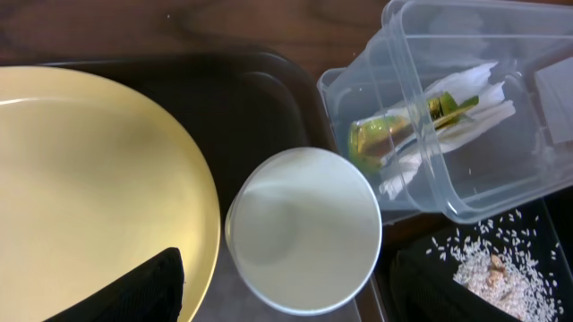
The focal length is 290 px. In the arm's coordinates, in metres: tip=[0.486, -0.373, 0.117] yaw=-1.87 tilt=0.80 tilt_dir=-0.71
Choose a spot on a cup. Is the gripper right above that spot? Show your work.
Cup: pixel (285, 240)
Where the gripper would land: (222, 250)
Error right in the image: about 0.037 m
Error up in the image: about 0.007 m
Image right, in the arm's axes = (cos(yaw), sin(yaw)) = (cos(-1.87), sin(-1.87)) = (-0.295, -0.956)
Image up, in the arm's axes = (-sin(yaw), cos(yaw)) = (0.956, -0.295)
Move = error right * image right + error up * image up = 0.037 * (-0.295, -0.956) + 0.007 * (0.956, -0.295) = (-0.004, -0.037) m
Goal = tip + move = (0.486, -0.373) + (-0.004, -0.037) = (0.482, -0.410) m
Length of the move = sqrt((-0.004)^2 + (-0.037)^2) = 0.037 m
Lined up (within 0.02 m)? 0.037 >= 0.02, so no
